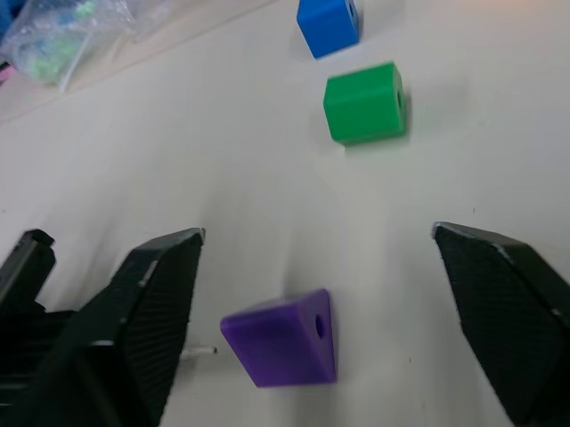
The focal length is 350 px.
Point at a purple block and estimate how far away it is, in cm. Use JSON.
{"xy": [280, 338], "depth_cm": 11.2}
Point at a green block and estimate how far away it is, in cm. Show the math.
Location: (365, 101)
Opposite edges: (325, 112), (404, 97)
Size in the image = sqrt((404 - 325)^2 + (112 - 97)^2) = 80 px
Real size ≈ 3.7 cm
Distance = focal length * real size / size in the image = 350 * 3.7 / 80 = 16.2 cm
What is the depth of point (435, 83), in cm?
17.1
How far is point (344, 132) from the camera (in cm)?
15.8
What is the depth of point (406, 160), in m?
0.15
